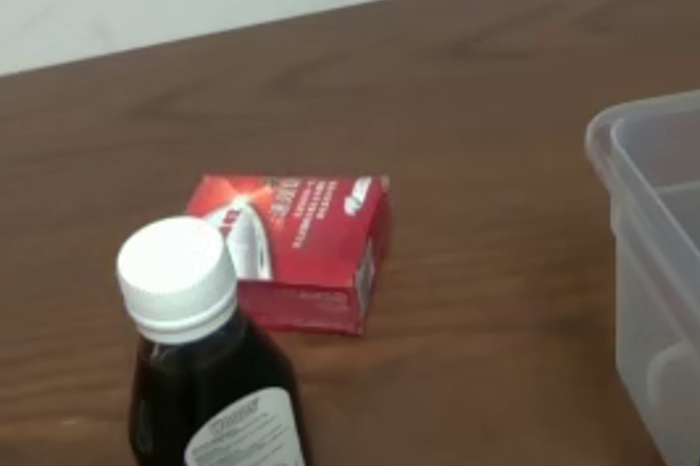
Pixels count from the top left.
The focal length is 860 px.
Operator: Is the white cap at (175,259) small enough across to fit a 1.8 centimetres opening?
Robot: no
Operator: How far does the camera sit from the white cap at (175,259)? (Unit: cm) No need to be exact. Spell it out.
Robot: twenty-two centimetres
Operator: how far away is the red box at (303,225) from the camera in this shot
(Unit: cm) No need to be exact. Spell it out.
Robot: thirty-five centimetres
